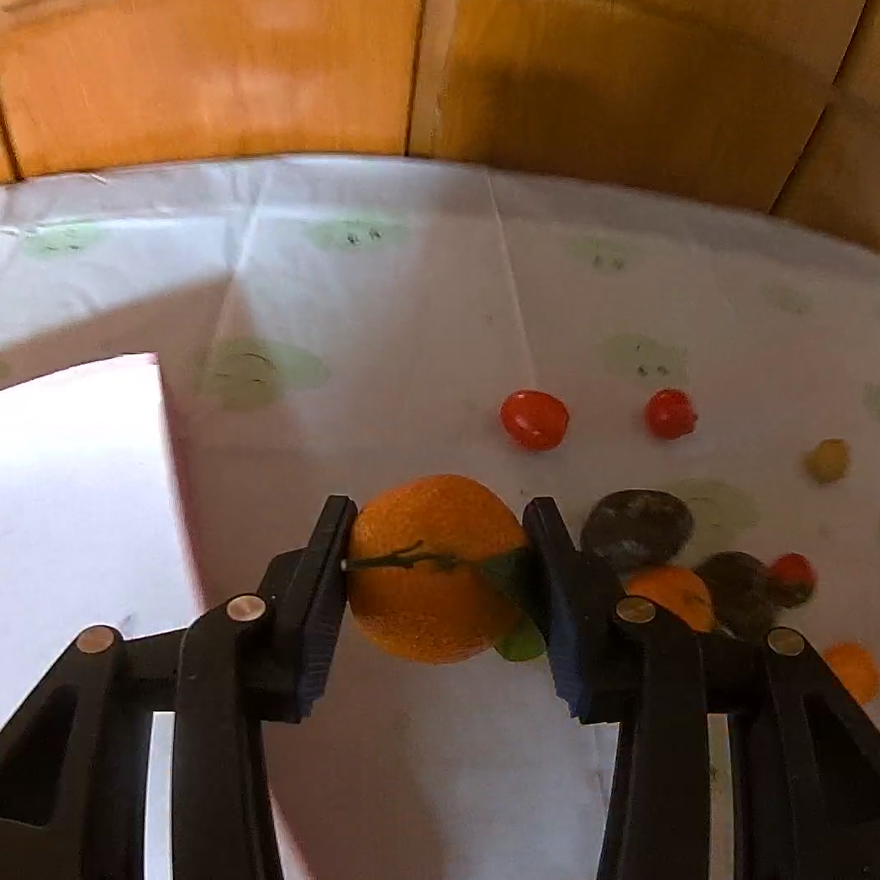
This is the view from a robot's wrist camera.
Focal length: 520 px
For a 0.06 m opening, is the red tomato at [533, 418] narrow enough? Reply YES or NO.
YES
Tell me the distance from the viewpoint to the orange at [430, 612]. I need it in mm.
90 mm
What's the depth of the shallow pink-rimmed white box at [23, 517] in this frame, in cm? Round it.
16 cm
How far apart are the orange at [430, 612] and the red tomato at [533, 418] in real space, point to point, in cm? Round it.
14 cm
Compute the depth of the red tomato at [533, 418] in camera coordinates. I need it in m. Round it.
0.22 m
